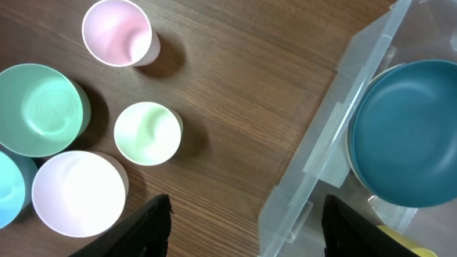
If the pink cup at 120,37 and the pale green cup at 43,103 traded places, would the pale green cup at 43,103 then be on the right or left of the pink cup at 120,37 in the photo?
right
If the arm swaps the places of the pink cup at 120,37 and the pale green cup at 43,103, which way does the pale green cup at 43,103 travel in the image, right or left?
right
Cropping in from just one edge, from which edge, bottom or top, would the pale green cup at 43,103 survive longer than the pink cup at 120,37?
top
